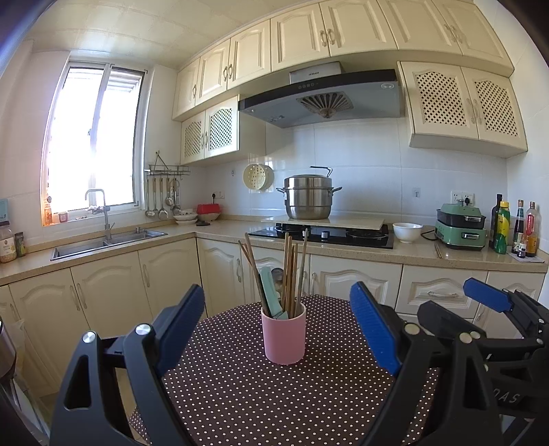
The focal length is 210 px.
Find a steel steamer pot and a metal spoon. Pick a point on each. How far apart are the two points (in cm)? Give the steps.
Steel steamer pot: pixel (307, 194), depth ≈ 113.2 cm
Metal spoon: pixel (149, 212), depth ≈ 160.8 cm
Gap in the image plane ≈ 128.2 cm
Depth gap = 160.8 − 113.2 = 47.6 cm
Straight-line distance = √(gap in the image plane² + depth gap²) = √(128.2² + 47.6²) = 136.8 cm
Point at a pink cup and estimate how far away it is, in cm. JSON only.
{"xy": [283, 335], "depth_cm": 34.5}
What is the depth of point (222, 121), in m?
1.455
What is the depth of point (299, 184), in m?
1.134
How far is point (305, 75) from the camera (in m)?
0.986
